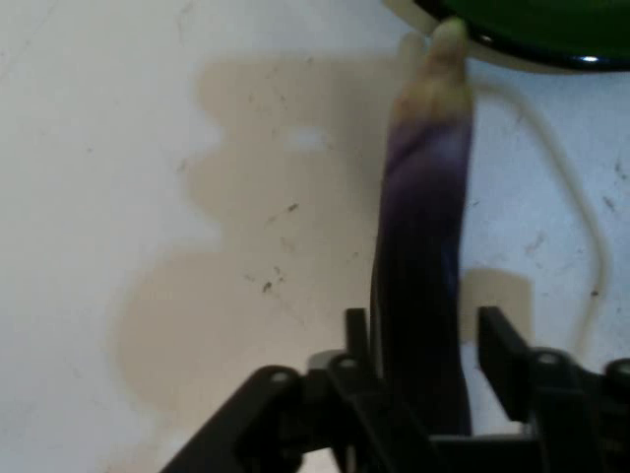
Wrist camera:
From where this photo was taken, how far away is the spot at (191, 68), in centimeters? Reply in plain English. From the viewpoint of this photo, the spot at (191, 68) is 25.6cm away.
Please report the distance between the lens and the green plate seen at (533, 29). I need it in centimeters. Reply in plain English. The camera sees the green plate seen at (533, 29) at a depth of 22.1cm.
